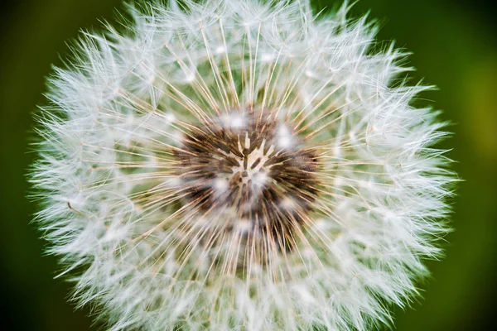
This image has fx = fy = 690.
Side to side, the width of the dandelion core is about 1.4 cm.
